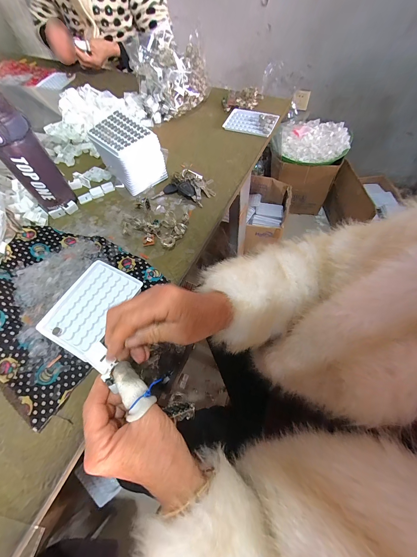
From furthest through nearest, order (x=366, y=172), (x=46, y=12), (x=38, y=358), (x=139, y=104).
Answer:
1. (x=366, y=172)
2. (x=46, y=12)
3. (x=139, y=104)
4. (x=38, y=358)

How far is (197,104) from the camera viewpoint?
0.696 metres

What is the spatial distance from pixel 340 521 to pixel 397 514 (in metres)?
0.038

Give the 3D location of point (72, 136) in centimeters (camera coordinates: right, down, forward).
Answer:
(-34.7, -36.3, 60.4)

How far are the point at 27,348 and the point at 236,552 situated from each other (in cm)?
35.2

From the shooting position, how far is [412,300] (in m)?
0.181

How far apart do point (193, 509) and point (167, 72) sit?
84.6 centimetres

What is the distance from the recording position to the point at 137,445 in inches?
7.95

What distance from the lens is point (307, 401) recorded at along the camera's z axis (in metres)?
0.282

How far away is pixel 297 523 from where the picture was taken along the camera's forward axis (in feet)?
0.579

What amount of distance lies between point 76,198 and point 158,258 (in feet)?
0.846

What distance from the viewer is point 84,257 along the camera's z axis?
17.00 inches

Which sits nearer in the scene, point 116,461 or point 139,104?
point 116,461

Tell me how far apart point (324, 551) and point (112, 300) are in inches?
13.09

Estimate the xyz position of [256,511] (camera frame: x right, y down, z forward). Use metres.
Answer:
(0.043, 0.210, 0.214)

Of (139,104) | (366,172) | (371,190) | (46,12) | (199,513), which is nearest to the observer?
(199,513)

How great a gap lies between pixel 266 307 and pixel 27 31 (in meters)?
2.269

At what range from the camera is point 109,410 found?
233 millimetres

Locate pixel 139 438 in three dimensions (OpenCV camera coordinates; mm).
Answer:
(-60, 138, 205)

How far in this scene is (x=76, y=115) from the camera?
0.619m

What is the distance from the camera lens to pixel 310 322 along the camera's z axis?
0.259 meters

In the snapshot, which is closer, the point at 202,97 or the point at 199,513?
the point at 199,513

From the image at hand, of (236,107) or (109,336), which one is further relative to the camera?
(236,107)
